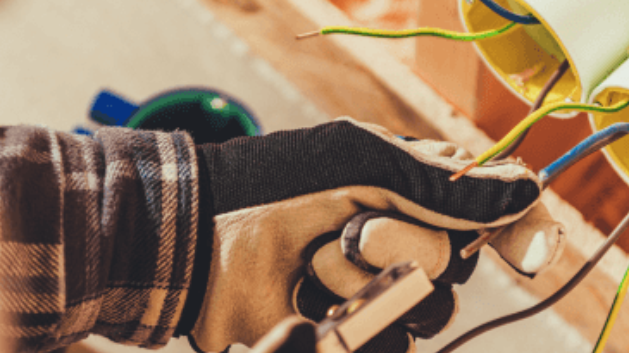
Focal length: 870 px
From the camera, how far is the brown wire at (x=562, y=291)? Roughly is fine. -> ~41 cm
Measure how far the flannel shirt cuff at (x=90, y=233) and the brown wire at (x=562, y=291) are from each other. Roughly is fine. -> ~22 cm
